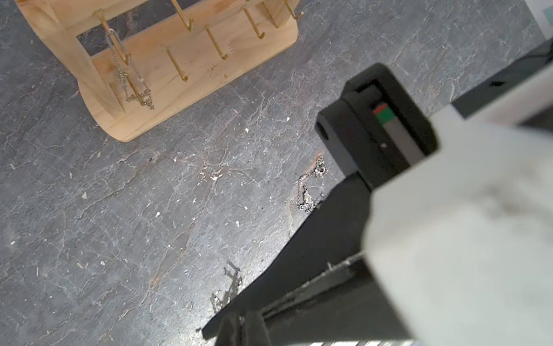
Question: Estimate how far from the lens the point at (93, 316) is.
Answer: Roughly 30.2 cm.

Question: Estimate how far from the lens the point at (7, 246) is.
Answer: Roughly 27.8 cm.

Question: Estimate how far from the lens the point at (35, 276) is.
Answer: Roughly 28.6 cm.

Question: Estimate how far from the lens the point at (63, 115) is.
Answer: Roughly 29.7 cm.

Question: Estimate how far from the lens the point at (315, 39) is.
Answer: Roughly 39.6 cm.

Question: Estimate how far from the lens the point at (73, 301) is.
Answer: Roughly 29.7 cm.

